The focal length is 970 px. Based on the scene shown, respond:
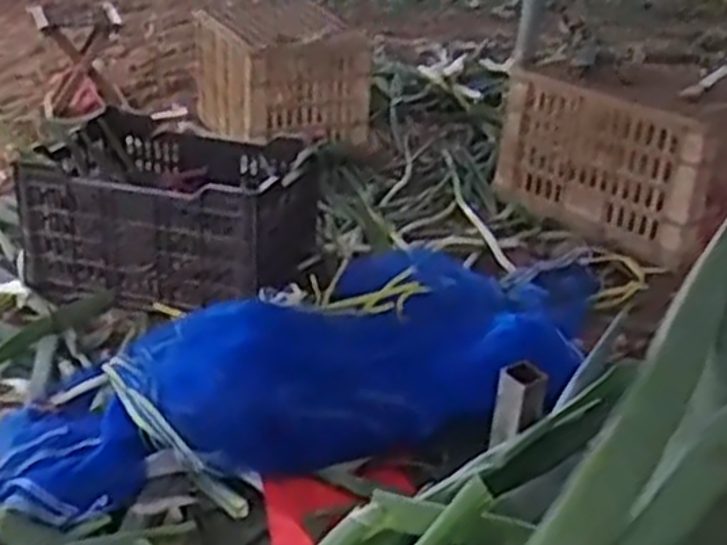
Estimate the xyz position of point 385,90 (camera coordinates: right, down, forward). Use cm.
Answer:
(6.2, -51.0, 270.9)

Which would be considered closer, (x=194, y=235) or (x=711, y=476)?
(x=711, y=476)

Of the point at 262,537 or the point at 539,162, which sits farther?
the point at 539,162

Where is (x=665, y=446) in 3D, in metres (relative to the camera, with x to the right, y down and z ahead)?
(0.154, 0.089, 0.501)

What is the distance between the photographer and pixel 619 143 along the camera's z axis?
77.95 inches

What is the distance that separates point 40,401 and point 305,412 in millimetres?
396

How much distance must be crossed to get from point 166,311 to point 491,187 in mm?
907

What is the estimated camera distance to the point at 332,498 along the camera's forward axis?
4.072 ft

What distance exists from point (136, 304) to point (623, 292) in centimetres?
91.5

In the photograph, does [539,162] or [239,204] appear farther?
[539,162]

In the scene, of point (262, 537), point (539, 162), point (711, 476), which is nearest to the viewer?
point (711, 476)

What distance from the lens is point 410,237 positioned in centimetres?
194.9

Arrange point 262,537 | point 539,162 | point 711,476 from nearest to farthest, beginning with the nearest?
point 711,476 → point 262,537 → point 539,162

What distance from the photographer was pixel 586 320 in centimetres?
195.1

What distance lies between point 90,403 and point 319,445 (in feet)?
1.104

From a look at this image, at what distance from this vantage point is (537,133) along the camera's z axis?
2079mm

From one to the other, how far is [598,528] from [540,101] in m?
1.669

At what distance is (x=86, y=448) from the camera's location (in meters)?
1.174

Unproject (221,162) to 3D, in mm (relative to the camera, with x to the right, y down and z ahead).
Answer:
(-272, -212, 1842)

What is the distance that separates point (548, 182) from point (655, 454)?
1.662m

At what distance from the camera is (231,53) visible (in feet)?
7.841

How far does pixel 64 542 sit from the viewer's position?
1.098 meters

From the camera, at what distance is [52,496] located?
111.9 centimetres
